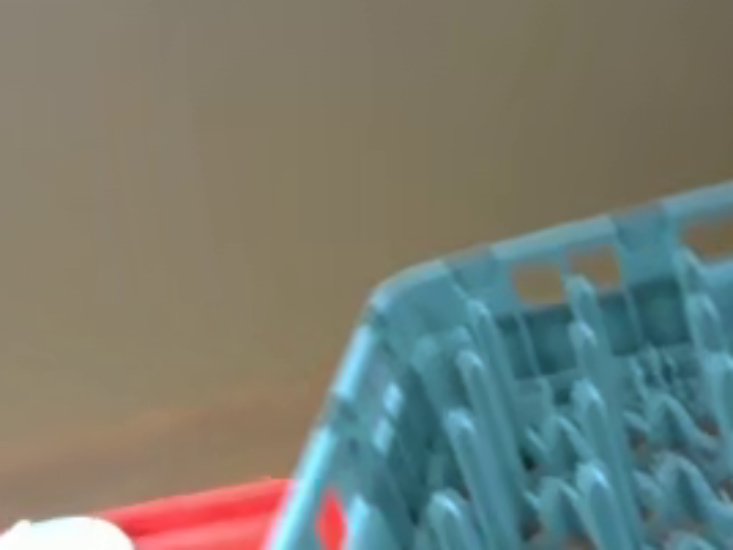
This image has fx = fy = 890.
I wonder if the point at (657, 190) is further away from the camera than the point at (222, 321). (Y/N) N
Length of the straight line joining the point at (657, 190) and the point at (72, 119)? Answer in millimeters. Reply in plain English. In the real scene, the point at (657, 190) and the point at (72, 119) are separated by 417 millimetres, point to point.
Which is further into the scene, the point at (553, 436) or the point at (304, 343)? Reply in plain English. Checking the point at (553, 436) against the point at (304, 343), the farther from the camera turns out to be the point at (304, 343).
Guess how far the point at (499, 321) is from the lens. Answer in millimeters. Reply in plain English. The point at (499, 321) has a depth from the camera of 509 millimetres.
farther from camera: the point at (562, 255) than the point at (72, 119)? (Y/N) N
